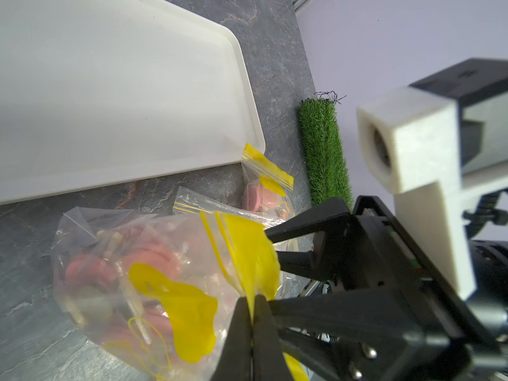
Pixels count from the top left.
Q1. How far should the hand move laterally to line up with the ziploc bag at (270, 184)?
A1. 0.040 m to the right

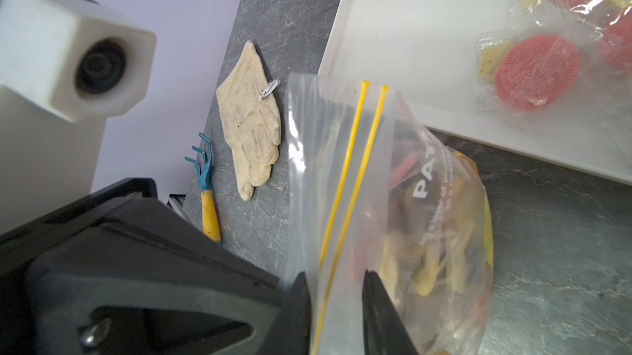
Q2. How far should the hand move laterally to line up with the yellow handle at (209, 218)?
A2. 0.214 m to the left

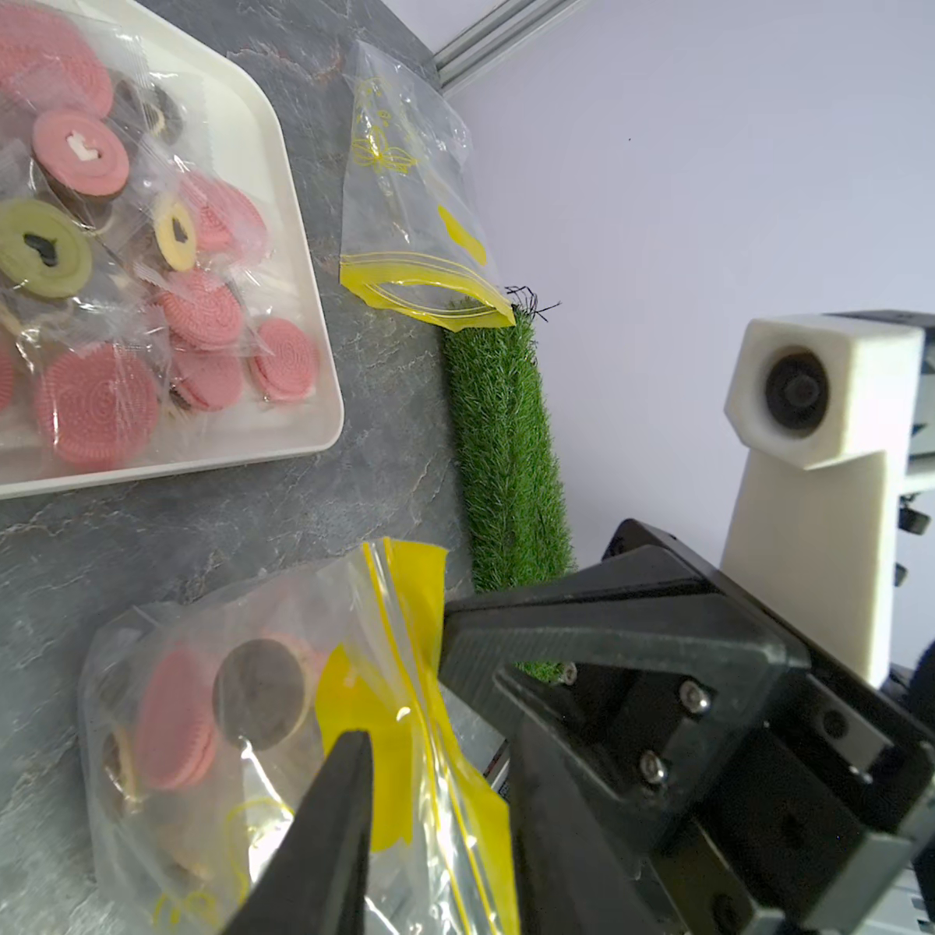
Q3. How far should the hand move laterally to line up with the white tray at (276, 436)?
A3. 0.088 m to the left

